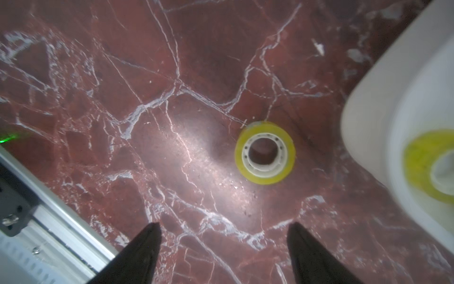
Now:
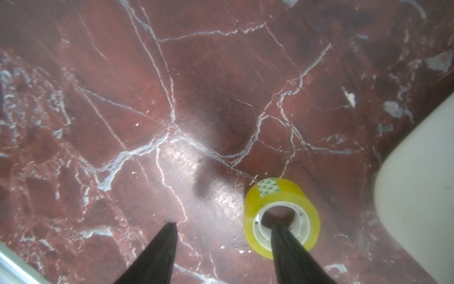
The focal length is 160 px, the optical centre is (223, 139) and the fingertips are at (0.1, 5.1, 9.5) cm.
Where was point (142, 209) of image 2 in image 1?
[155, 153]
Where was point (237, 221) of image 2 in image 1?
[231, 159]
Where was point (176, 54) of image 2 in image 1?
[179, 21]
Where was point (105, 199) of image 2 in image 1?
[127, 146]
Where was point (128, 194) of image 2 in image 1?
[144, 141]
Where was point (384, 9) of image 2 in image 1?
out of view
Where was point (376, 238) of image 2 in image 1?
[347, 170]
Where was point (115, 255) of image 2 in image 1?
[135, 194]
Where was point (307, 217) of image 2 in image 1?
[285, 146]
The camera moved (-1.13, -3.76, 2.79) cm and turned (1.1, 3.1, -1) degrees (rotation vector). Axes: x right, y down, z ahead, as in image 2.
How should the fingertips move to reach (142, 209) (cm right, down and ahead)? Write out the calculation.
In image 1: (155, 153)
Lens distortion: small, but non-square pixels can throw off triangulation
Depth by eye ~ 13.0 cm
Right of the camera ~ -6.6 cm
Down from the camera ~ 5.3 cm
From the fingertips = (right, down, depth) - fingertips = (-6.6, 5.3, 13.0) - (0.1, 5.1, 9.5) = (-6.7, 0.2, 3.5) cm
Would closing now pinch that exact spot? no
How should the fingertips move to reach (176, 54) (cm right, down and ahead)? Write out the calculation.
In image 1: (179, 21)
Lens distortion: small, but non-square pixels can throw off triangulation
Depth by eye ~ 10.4 cm
Right of the camera ~ -3.0 cm
Down from the camera ~ -5.2 cm
From the fingertips = (right, down, depth) - fingertips = (-3.0, -5.2, 10.4) - (0.1, 5.1, 9.5) = (-3.1, -10.3, 0.9) cm
Would closing now pinch that exact spot? no
